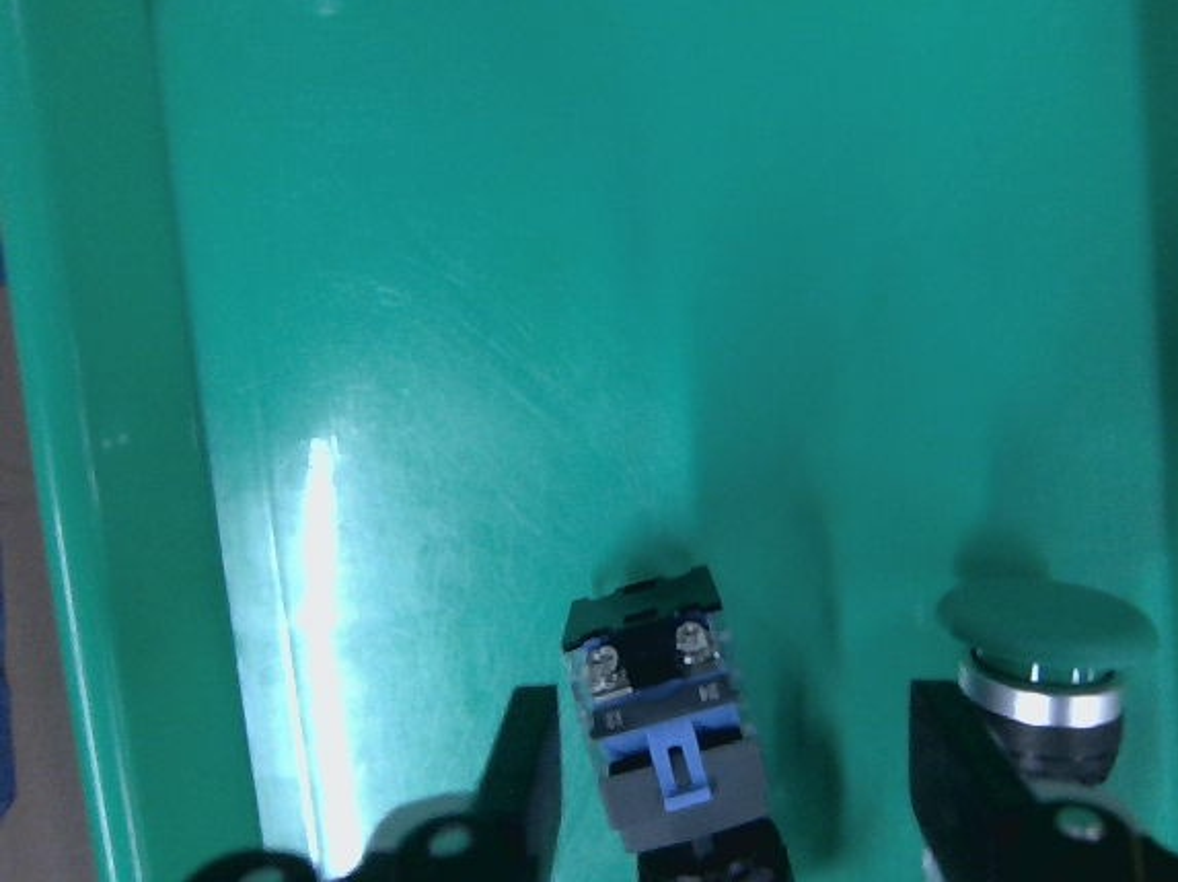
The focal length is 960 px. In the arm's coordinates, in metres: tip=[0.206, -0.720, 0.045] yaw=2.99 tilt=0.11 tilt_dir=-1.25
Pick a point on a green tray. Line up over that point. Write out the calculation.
Green tray: at (500, 255)
Where the gripper would land: (732, 731)
Offset right in the image ~ -0.045 m
Offset up in the image ~ 0.085 m
Image right, in the arm's axes = (cos(yaw), sin(yaw)) = (cos(2.99), sin(2.99)) = (-0.989, 0.151)
Image up, in the arm's axes = (-sin(yaw), cos(yaw)) = (-0.151, -0.989)
Move = offset right * image right + offset up * image up = -0.045 * (-0.989, 0.151) + 0.085 * (-0.151, -0.989) = (0.032, -0.091) m
Target = tip + move = (0.206, -0.720) + (0.032, -0.091) = (0.238, -0.811) m
Distance to move = sqrt(0.032**2 + (-0.091)**2) = 0.096 m
Lined up already (within 0.02 m)? 0.096 >= 0.02, so no
